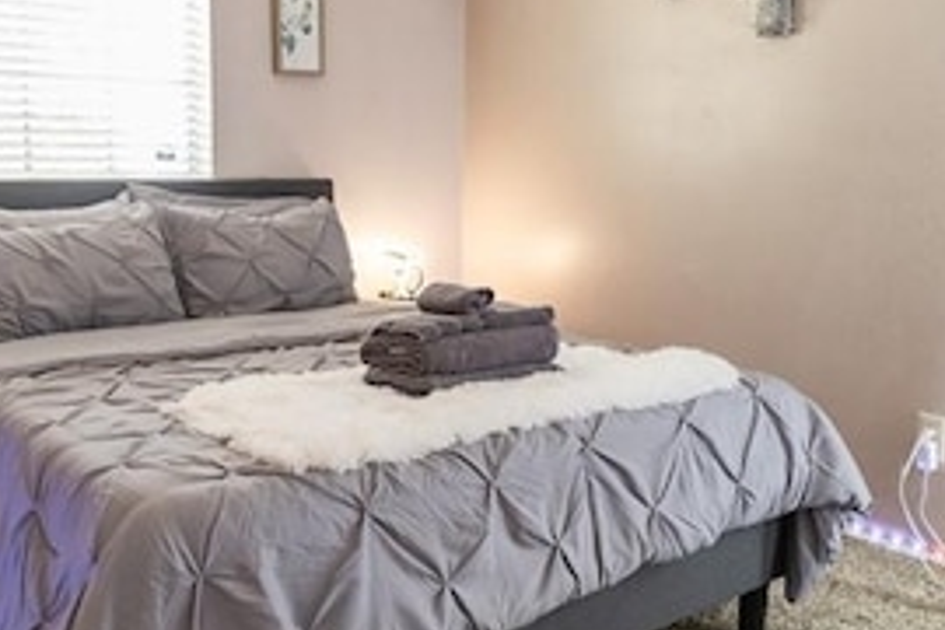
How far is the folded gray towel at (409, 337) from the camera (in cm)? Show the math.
Edge pixels: (363, 339), (471, 331)
Physical size ≈ 22.9 cm
Size in the image = sqrt((471 - 363)^2 + (339 - 331)^2) = 108 px
Focal length ≈ 1000 px
Depth = focal length * physical size / size in the image = 1000 * 22.9 / 108 = 212.0 cm
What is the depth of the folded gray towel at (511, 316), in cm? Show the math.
Edge pixels: (476, 315), (556, 315)
Physical size ≈ 17.6 cm
Size in the image = 556 - 476 = 80 px
Depth = focal length * physical size / size in the image = 1000 * 17.6 / 80 = 220.0 cm
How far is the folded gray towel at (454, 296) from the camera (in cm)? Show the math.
Edge pixels: (415, 298), (495, 298)
Physical size ≈ 17.9 cm
Size in the image = 495 - 415 = 80 px
Depth = focal length * physical size / size in the image = 1000 * 17.9 / 80 = 223.8 cm
